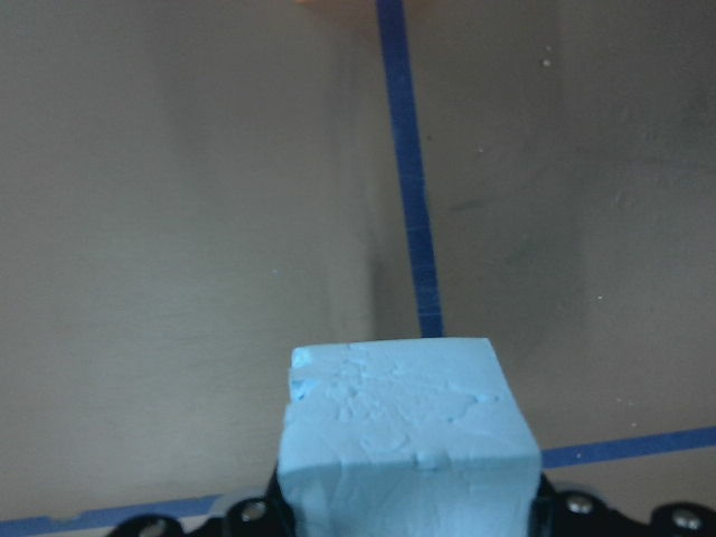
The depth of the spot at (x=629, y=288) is 220 mm.
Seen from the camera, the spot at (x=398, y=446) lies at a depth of 116 mm.
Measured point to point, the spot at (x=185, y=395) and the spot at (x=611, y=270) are 191 mm apart.
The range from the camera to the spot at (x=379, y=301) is 220 mm.
